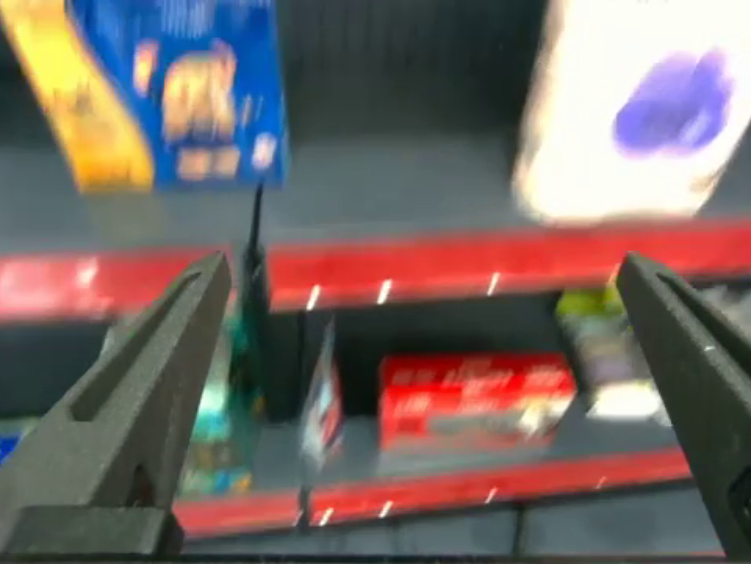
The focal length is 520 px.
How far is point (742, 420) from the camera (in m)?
0.084
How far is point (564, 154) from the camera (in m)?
0.366
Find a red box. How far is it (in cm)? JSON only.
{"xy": [460, 400], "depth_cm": 62.3}
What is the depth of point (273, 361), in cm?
76.1
